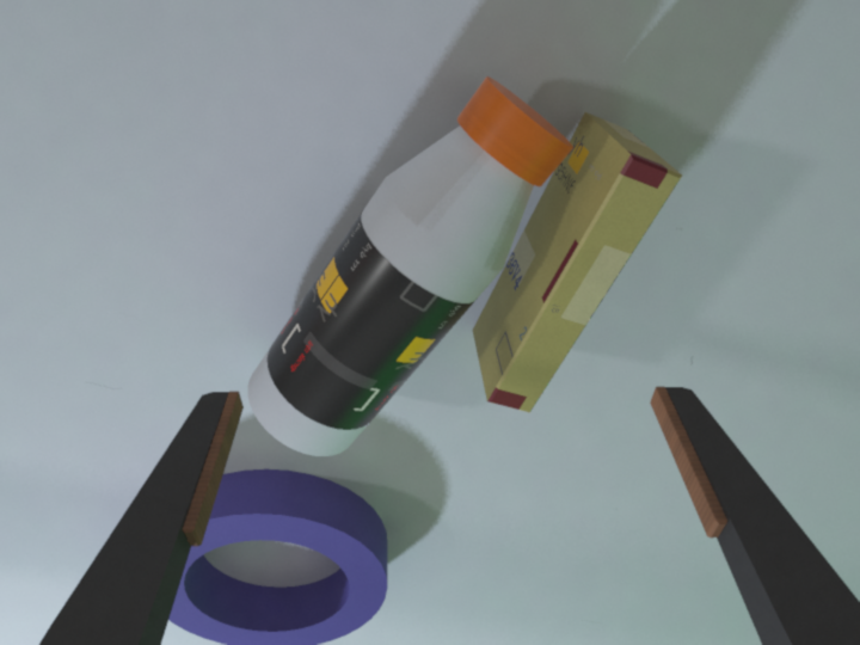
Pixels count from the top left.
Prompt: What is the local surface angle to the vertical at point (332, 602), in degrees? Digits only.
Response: 0

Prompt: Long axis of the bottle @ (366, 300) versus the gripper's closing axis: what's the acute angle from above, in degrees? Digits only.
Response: 55

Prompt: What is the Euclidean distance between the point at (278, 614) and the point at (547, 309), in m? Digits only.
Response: 0.233

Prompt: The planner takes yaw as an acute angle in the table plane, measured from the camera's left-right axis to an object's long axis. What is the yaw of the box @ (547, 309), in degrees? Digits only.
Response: 69

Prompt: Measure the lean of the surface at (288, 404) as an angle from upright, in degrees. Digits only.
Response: 60

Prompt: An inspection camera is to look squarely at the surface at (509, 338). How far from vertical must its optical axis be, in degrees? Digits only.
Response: 90

